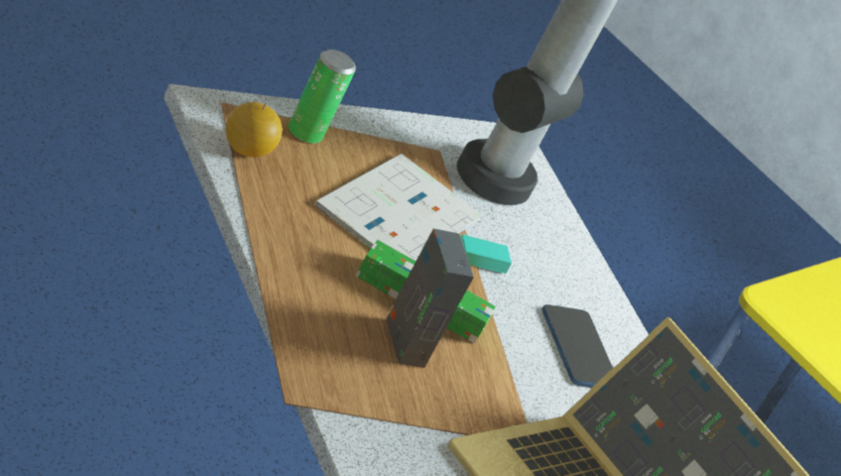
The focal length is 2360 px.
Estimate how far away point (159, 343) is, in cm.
437.6
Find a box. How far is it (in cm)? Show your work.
Pixel: (428, 297)
Edges: (397, 359), (461, 238)
Size in the image = √((461 − 397)² + (359 − 238)²) = 137 px
Real size ≈ 17.7 cm
Distance from the camera = focal length × real size ÷ size in the image = 2360 × 17.7 ÷ 137 = 304.9 cm
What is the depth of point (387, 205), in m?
3.29
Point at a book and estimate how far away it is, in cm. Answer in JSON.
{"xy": [397, 206], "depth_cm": 329.7}
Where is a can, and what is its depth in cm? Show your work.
Pixel: (321, 96)
Edges: (300, 141), (342, 53)
Size in the image = √((342 − 300)² + (141 − 53)²) = 98 px
Real size ≈ 14.1 cm
Distance from the camera = focal length × real size ÷ size in the image = 2360 × 14.1 ÷ 98 = 339.6 cm
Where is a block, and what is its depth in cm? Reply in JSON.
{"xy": [487, 254], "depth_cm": 327.1}
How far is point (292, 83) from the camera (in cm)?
525.7
